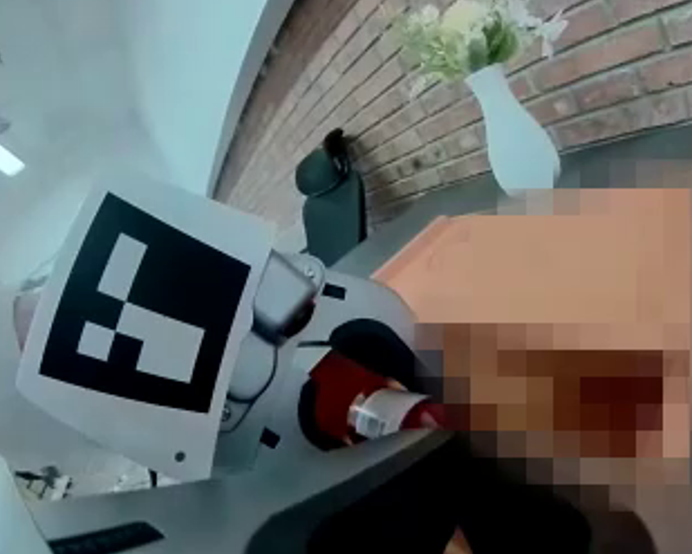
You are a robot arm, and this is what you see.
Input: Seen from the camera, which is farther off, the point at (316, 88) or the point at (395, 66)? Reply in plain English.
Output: In terms of distance to the camera, between the point at (316, 88) and the point at (395, 66) the larger belongs to the point at (316, 88).
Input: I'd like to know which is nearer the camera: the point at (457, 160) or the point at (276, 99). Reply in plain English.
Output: In the depth comparison of the point at (457, 160) and the point at (276, 99), the closer one is the point at (457, 160).
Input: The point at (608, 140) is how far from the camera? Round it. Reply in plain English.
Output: Seen from the camera, the point at (608, 140) lies at a depth of 0.43 meters.
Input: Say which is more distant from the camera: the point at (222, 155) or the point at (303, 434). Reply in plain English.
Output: Out of the point at (222, 155) and the point at (303, 434), the one further from the camera is the point at (222, 155).
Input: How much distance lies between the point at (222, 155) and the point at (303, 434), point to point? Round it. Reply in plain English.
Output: The straight-line distance between the point at (222, 155) and the point at (303, 434) is 2.09 meters.
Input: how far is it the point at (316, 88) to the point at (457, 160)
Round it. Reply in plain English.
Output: The Euclidean distance from the point at (316, 88) to the point at (457, 160) measures 0.54 meters.
